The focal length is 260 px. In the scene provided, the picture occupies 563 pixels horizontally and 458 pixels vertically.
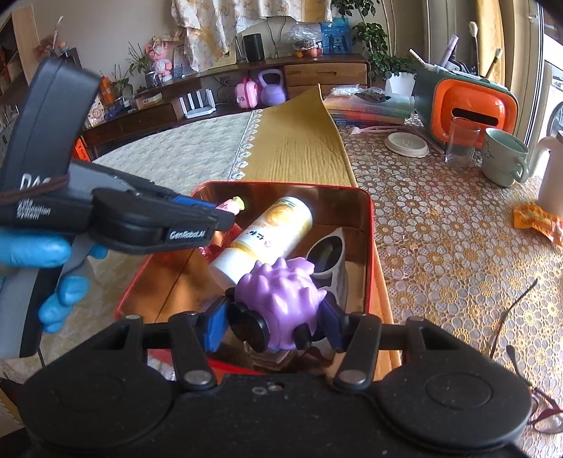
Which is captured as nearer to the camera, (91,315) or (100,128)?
(91,315)

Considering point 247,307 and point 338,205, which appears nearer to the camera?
point 247,307

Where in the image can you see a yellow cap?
[239, 203]

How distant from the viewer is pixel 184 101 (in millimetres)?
1709

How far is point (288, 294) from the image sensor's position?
11.9cm

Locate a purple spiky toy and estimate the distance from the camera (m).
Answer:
(278, 292), 0.119 m

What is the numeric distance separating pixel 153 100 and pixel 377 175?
6.466 ft

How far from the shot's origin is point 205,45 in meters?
1.452

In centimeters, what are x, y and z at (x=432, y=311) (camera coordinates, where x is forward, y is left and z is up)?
(20.3, -14.2, -6.4)

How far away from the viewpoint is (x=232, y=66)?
152.2 cm

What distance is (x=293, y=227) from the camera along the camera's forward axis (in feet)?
0.772

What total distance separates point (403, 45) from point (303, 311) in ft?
5.987

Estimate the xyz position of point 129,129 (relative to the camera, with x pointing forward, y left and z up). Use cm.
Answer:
(179.9, 123.0, 93.2)

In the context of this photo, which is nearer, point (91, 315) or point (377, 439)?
point (377, 439)

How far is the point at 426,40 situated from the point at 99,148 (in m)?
2.858

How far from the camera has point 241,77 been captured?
1696 millimetres

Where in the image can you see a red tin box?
(368, 226)

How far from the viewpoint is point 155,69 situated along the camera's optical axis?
1.584 metres

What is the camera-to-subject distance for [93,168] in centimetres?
14.9

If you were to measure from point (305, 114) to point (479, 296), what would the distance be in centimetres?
47.6
